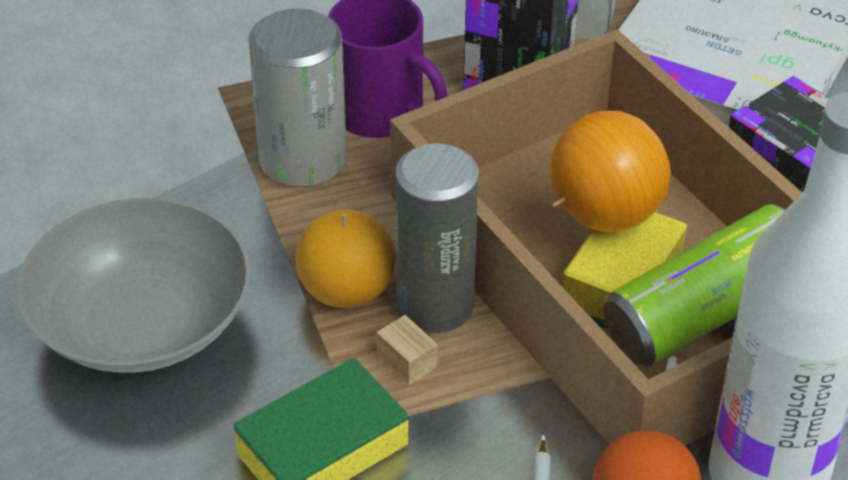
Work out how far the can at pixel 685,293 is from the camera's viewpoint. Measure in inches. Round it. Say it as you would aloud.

forty-two inches

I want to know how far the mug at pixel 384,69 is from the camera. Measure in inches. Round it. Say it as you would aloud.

fifty inches

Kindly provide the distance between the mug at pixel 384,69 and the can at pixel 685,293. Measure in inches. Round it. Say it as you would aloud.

thirteen inches

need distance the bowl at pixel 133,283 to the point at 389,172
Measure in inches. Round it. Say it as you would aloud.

eight inches

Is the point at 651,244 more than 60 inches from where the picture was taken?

no

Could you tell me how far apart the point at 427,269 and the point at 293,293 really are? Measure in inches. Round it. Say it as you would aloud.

five inches

